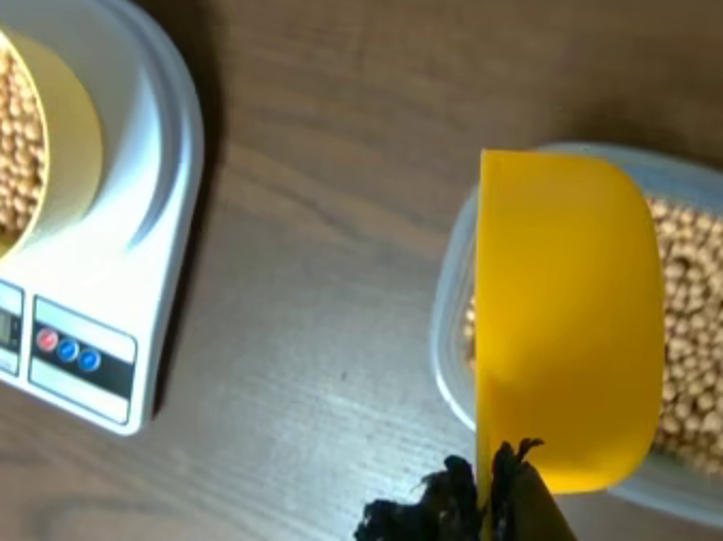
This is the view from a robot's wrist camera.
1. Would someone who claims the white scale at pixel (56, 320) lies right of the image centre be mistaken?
yes
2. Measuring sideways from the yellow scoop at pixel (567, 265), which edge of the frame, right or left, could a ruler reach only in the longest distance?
left
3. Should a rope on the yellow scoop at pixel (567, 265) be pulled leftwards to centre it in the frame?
yes
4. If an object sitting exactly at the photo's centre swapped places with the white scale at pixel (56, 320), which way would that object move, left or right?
left
